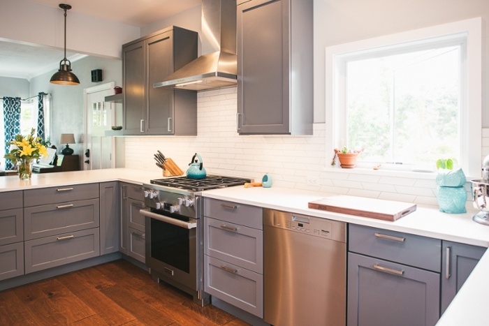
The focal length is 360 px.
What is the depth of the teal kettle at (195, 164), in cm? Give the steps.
Endpoints: (196, 153), (196, 179)
Real size ≈ 25.0 cm
Size in the image = 179 - 153 = 26 px
Distance = focal length × real size / size in the image = 360 × 25.0 / 26 = 346.2 cm
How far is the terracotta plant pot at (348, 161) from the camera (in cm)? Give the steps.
Endpoints: (336, 154), (358, 154)
Real size ≈ 16.3 cm
Size in the image = 358 - 336 = 22 px
Distance = focal length × real size / size in the image = 360 × 16.3 / 22 = 266.7 cm
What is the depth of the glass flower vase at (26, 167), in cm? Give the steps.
Endpoints: (25, 158), (25, 179)
Real size ≈ 21.1 cm
Size in the image = 179 - 158 = 21 px
Distance = focal length × real size / size in the image = 360 × 21.1 / 21 = 361.7 cm
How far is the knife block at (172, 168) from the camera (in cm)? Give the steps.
Endpoints: (162, 172), (184, 172)
Real size ≈ 22.9 cm
Size in the image = 184 - 162 = 22 px
Distance = focal length × real size / size in the image = 360 × 22.9 / 22 = 374.7 cm
